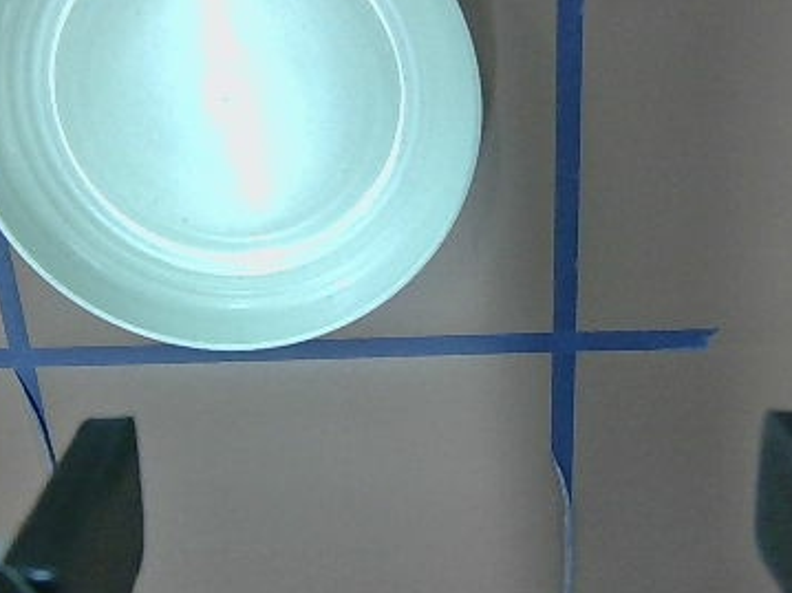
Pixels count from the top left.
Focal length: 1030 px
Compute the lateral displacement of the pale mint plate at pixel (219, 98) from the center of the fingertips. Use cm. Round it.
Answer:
8 cm to the left
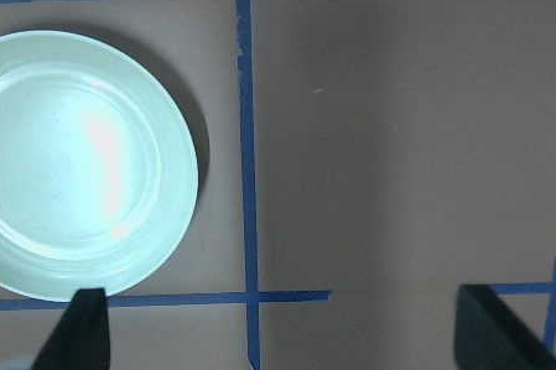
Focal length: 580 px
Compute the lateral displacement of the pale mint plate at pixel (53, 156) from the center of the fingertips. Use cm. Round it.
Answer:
15 cm to the left
